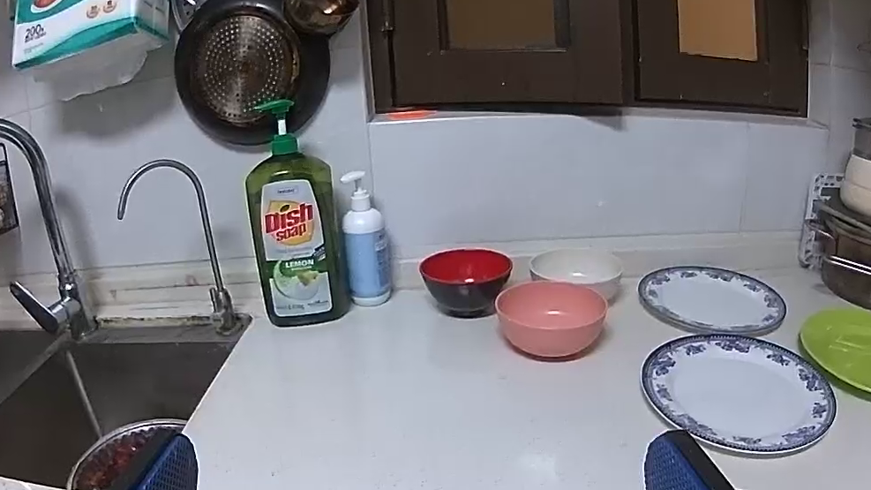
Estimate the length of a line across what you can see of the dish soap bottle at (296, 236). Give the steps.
True size ≈ 29.1 cm
Edge pixels: (278, 99), (308, 323)
Apparent size = √((308 - 278)² + (323 - 99)²) = 226 px
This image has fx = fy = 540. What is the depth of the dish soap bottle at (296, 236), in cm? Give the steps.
Depth = focal length × true size / apparent size = 540 × 29.1 / 226 = 69.5 cm
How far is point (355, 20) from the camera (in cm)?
67.4
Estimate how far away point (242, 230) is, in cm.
78.5
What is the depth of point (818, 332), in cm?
54.6
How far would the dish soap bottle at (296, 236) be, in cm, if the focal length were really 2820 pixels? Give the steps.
Depth = focal length × true size / apparent size = 2820 × 29.1 / 226 = 363.1 cm
